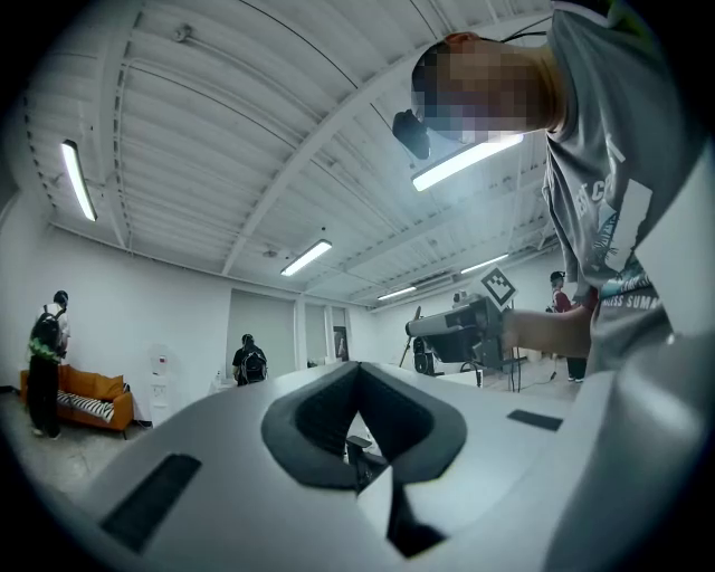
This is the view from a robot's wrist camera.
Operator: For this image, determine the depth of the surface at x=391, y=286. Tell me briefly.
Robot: It's 4.58 meters away.
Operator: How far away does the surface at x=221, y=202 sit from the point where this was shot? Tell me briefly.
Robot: That's 1.55 meters.
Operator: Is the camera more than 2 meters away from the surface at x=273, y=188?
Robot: no
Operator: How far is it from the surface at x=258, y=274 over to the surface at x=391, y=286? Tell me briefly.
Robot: About 3.31 meters.
